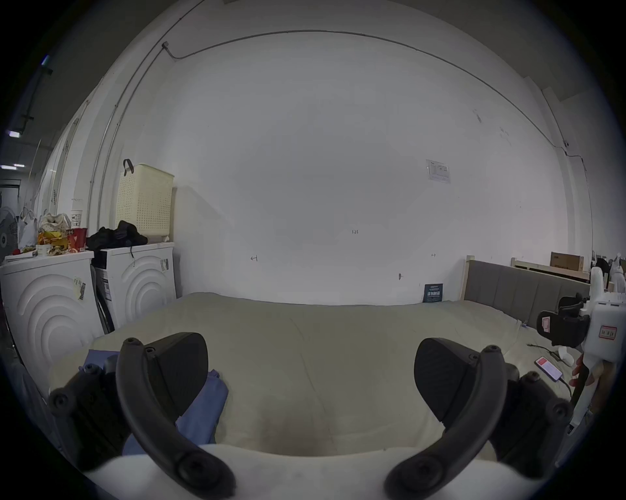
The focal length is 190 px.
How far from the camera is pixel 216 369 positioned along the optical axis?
1.434 ft

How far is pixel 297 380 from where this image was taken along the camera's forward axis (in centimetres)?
44.8

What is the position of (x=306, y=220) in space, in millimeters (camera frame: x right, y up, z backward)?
(-40, 192, -1146)

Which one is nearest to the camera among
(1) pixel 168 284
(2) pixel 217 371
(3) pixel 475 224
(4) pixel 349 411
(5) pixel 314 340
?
(4) pixel 349 411

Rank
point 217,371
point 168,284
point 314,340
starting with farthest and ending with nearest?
point 168,284, point 314,340, point 217,371

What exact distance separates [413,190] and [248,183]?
3.700 feet

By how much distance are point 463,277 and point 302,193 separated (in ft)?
4.475

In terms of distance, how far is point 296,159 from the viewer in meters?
1.117

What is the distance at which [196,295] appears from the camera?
41.13 inches

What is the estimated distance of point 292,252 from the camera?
1160 mm

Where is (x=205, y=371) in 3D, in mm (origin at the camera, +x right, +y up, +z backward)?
(-57, -64, -73)

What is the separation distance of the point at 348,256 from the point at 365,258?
11.5cm

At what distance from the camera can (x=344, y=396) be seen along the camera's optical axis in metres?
0.389

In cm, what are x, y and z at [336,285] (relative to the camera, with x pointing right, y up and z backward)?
(15.1, -22.4, -116.9)

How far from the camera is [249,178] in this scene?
3.702ft

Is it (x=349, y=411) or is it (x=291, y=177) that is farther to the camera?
(x=291, y=177)

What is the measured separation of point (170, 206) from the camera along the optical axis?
114.5 cm

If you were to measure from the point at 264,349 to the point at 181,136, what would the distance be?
67.07 inches

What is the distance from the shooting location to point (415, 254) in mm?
1153

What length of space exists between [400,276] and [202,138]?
180.1 cm

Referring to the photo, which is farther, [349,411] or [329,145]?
[329,145]

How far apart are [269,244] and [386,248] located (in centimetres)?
75.5

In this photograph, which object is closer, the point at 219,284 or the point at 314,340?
the point at 314,340
